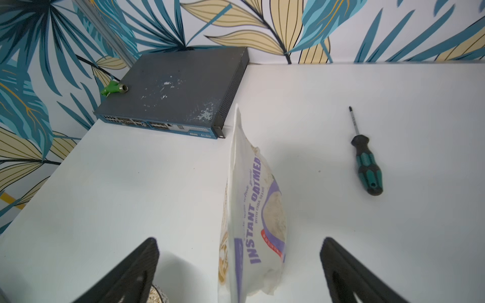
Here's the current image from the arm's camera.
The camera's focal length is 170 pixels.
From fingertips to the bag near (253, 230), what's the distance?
5.7 cm

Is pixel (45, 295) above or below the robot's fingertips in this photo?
Below

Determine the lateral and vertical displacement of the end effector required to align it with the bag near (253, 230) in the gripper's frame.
1.2 cm to the right, 3.8 cm down

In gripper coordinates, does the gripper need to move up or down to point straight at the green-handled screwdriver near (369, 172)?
Down

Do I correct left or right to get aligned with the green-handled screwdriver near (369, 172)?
Right

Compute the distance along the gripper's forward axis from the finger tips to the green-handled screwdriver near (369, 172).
16.4 cm

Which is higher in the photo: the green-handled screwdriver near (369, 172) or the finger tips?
The green-handled screwdriver near (369, 172)

